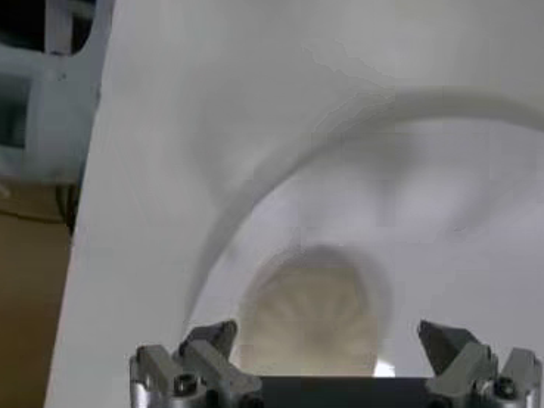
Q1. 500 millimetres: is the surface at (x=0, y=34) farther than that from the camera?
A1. yes

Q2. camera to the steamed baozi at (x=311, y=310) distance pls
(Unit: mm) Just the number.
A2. 282

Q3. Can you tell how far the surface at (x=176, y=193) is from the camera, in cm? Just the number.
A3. 30.9

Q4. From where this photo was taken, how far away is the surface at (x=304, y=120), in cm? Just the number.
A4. 30.7

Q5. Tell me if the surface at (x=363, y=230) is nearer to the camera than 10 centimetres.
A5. no

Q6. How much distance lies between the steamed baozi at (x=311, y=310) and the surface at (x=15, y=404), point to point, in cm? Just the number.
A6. 98.1

